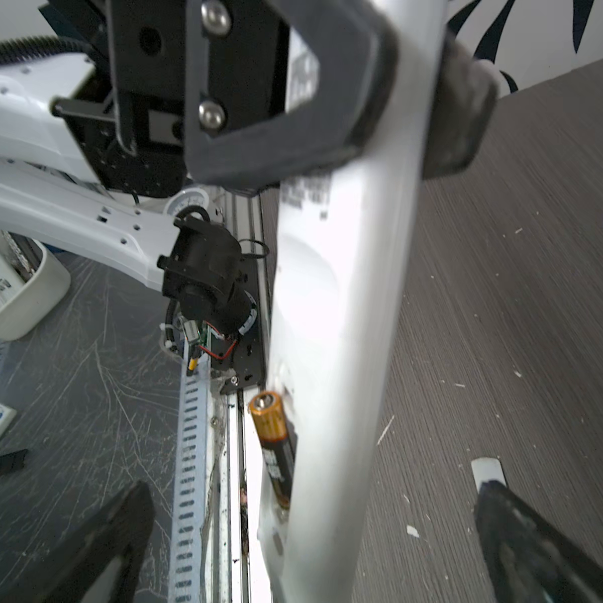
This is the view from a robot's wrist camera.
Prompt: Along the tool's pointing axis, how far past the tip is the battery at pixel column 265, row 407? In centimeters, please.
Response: 2.0 centimeters.

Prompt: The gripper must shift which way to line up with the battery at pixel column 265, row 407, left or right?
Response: Left.

